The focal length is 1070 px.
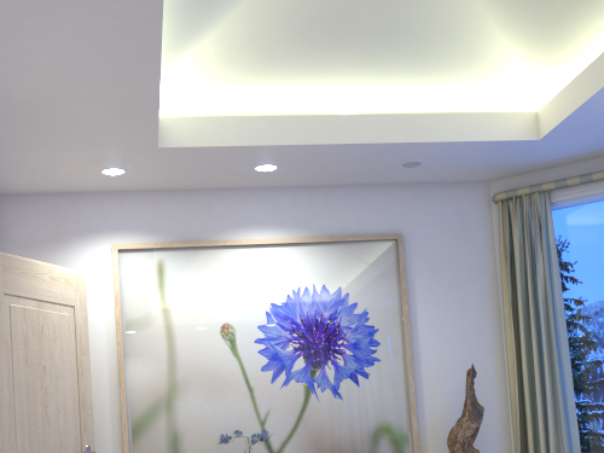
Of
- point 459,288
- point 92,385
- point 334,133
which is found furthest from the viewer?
point 459,288

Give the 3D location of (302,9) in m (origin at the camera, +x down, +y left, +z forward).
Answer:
(-1.02, -0.01, 5.25)

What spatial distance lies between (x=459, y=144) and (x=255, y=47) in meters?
1.19

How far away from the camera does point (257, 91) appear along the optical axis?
556 cm

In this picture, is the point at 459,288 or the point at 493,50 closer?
the point at 493,50

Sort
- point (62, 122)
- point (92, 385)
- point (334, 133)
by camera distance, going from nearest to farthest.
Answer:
point (62, 122) < point (334, 133) < point (92, 385)

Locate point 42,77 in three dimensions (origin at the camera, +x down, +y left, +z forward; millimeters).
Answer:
(-582, 1029, 4399)

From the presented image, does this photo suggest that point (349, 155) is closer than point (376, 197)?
Yes

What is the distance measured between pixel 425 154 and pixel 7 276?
226 centimetres

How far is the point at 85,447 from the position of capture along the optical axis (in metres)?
5.61

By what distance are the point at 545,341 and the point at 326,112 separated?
1808 mm

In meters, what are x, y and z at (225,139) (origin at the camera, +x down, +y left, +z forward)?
(-0.43, 0.38, 5.47)

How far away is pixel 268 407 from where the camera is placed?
6.02m

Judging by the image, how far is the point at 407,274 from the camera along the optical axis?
632 centimetres

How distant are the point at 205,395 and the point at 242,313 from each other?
51cm

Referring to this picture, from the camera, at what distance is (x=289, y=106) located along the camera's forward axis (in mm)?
5658

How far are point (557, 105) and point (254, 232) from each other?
1.85 metres

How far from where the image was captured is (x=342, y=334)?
20.3ft

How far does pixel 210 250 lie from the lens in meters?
6.17

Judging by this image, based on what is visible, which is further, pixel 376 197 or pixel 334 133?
pixel 376 197

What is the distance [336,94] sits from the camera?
5.65m

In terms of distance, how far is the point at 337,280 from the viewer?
20.5 feet

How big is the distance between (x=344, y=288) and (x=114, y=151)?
1.60 meters
